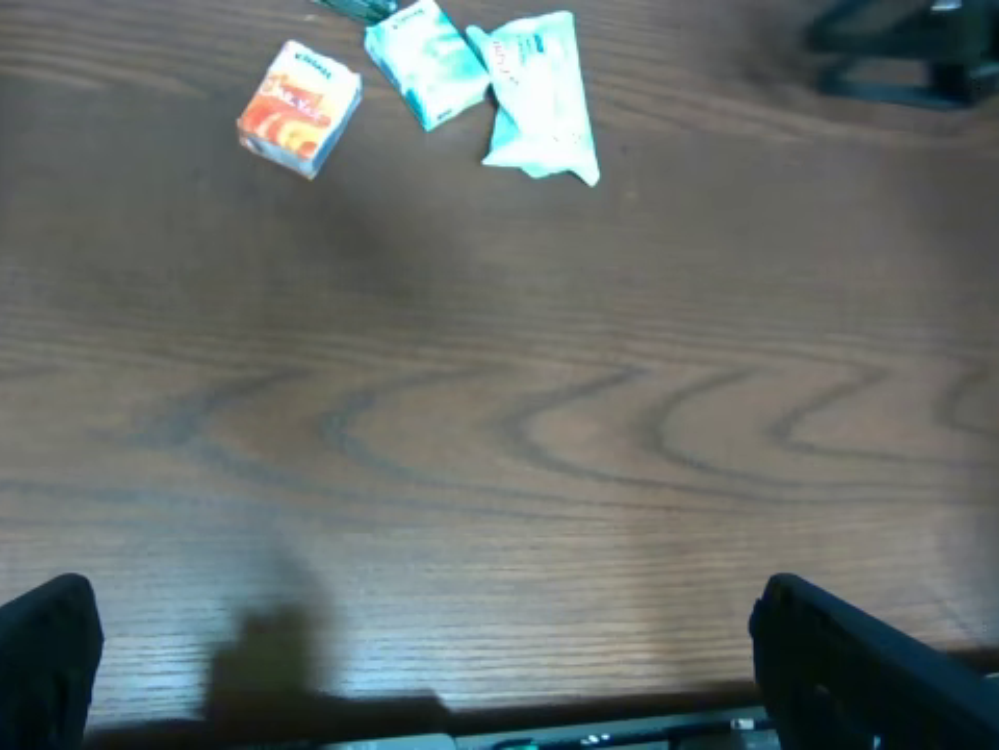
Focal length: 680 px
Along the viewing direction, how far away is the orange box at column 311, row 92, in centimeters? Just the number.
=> 42.1
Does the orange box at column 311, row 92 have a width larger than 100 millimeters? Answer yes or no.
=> No
